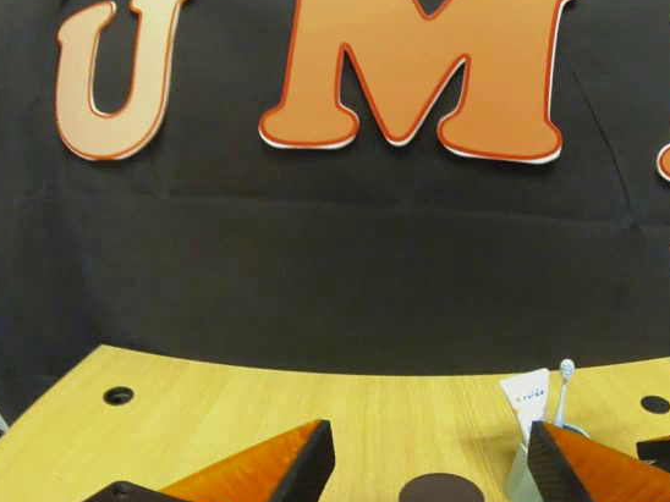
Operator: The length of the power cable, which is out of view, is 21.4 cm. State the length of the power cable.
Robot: The power cable is 21.4 cm long.
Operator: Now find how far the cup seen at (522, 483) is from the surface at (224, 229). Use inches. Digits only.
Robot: 20.4
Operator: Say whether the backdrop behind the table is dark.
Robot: Yes, the backdrop is dark.
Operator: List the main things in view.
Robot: In view are large orange and cream letters on a dark backdrop, a wooden table with dark round spots, a cup holding a toothbrush and a tube, and the gripper's orange and black fingers.
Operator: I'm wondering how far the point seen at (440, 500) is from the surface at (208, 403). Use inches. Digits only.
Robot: 15.1
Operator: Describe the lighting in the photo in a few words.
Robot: Bright and fairly even.
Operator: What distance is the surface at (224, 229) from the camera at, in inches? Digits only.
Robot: 21.0
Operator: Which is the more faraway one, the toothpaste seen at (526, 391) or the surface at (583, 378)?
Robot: surface at (583, 378)
